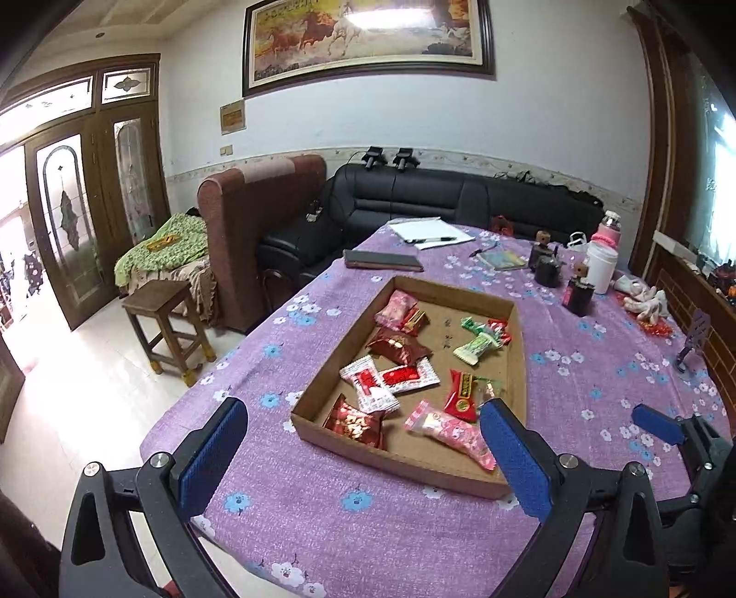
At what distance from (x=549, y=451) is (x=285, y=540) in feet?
0.66

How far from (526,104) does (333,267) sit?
1.73 m

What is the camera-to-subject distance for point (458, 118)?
1.38 m

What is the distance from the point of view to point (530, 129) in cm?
124.1

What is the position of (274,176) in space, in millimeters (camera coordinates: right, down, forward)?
(-486, -769, 1355)

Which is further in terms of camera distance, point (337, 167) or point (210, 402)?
point (337, 167)

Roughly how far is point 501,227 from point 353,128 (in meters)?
1.21

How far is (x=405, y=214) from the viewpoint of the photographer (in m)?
1.57

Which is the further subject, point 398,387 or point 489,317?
point 489,317

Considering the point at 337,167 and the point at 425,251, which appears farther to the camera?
the point at 337,167

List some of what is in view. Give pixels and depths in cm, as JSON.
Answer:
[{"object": "stool", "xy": [166, 327], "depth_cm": 104.1}, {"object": "pink packet", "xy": [453, 435], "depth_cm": 23.2}, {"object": "pen", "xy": [447, 239], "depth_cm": 70.5}, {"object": "dark notebook", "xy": [384, 261], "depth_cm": 55.6}, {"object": "shallow cardboard tray", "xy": [519, 350], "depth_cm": 31.4}]

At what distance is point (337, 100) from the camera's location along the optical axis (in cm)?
154.3

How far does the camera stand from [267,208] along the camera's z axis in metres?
1.38

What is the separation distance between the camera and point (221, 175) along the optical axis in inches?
42.77

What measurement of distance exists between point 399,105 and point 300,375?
1859 millimetres

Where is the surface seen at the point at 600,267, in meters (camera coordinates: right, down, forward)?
(0.538, -0.112, 0.467)

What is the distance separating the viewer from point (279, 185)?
1413 mm

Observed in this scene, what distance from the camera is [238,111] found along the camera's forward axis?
5.778ft
